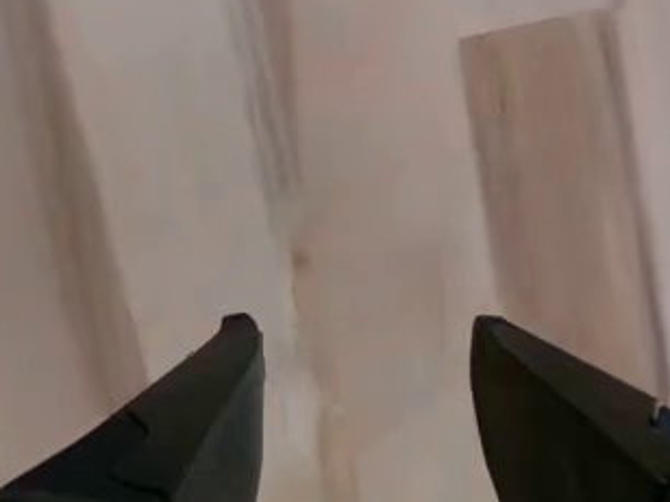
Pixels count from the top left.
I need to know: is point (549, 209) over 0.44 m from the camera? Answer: nope
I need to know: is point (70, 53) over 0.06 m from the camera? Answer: yep
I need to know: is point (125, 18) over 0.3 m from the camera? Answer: nope
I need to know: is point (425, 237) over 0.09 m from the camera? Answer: yep
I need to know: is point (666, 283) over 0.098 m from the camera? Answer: yep
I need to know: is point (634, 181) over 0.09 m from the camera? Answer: yep
